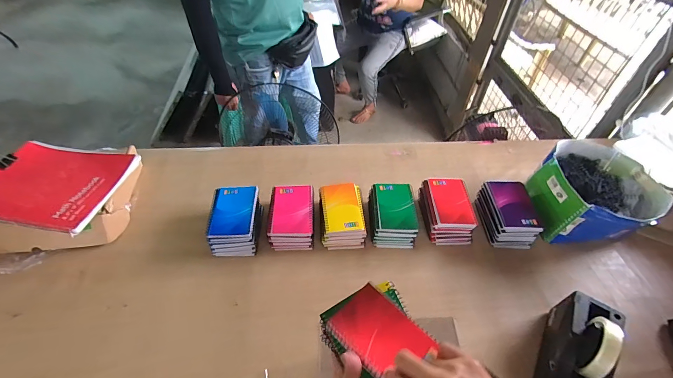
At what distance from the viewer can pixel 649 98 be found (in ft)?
3.29

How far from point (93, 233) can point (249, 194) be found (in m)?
0.33

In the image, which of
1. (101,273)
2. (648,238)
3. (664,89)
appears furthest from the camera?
(664,89)

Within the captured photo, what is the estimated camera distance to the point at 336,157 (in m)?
0.89

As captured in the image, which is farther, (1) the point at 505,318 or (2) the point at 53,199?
(2) the point at 53,199

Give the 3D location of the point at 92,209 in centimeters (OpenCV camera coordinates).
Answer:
(-50.7, 4.2, 65.7)

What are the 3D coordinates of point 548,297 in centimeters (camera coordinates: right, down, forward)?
(44.2, 22.6, 65.8)

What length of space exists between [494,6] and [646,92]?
1251 mm

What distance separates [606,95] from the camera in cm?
118.1

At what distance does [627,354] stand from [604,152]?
1.570 feet

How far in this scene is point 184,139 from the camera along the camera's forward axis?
8.646 feet

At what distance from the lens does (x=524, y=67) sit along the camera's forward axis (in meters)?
1.73

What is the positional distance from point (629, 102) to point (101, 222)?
1.56m

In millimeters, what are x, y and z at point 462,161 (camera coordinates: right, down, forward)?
(369, -80, 925)

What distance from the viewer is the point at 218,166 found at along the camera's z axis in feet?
2.79

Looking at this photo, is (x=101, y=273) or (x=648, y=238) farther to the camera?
(x=648, y=238)

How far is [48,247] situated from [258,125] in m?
1.02

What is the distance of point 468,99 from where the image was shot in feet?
7.63

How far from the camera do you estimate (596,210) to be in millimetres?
628

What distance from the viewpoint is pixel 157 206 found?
0.76 metres

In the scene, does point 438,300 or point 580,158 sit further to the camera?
point 580,158

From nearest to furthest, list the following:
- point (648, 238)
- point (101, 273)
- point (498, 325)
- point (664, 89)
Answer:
point (498, 325) < point (101, 273) < point (648, 238) < point (664, 89)

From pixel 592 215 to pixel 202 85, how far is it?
7.680ft
